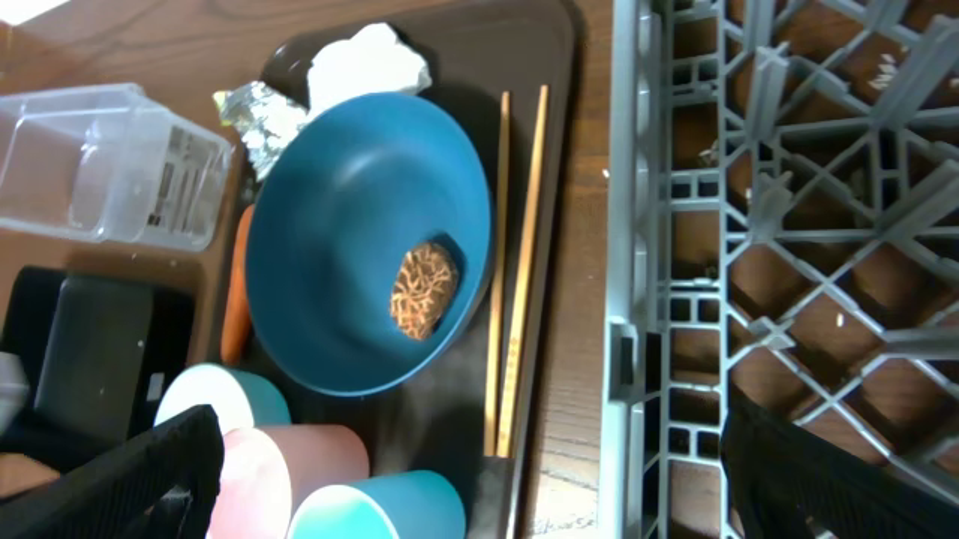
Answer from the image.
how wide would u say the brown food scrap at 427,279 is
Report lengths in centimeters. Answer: It's about 3.9 cm across.
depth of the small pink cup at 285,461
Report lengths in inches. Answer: Depth: 10.7 in.
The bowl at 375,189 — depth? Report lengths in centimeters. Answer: Depth: 37.5 cm.
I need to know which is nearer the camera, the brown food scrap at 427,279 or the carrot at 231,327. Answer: It's the brown food scrap.
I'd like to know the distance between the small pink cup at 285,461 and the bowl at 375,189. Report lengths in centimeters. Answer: About 20.1 cm, straight-line.
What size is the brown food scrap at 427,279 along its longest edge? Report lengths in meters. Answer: It's 0.060 m long.
